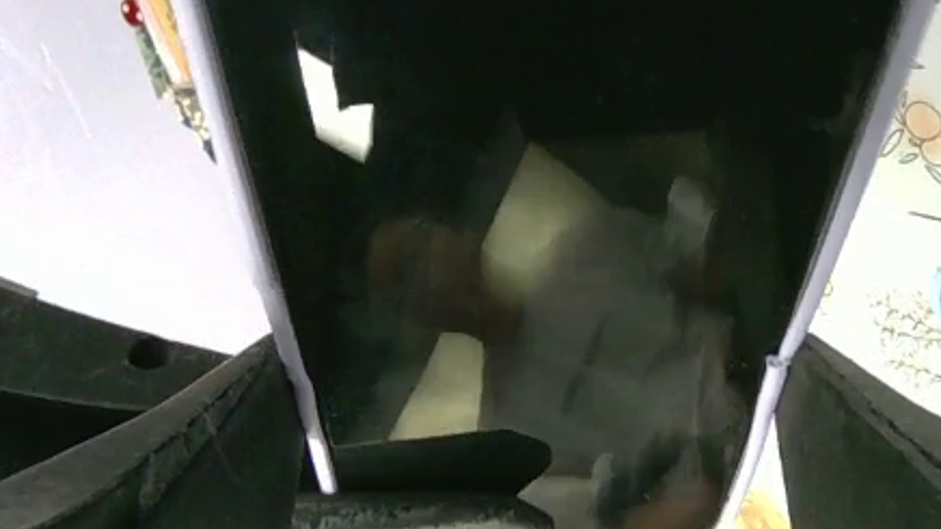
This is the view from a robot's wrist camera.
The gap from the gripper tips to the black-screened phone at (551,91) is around 6.0 cm.
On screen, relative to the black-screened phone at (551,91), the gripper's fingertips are lower.
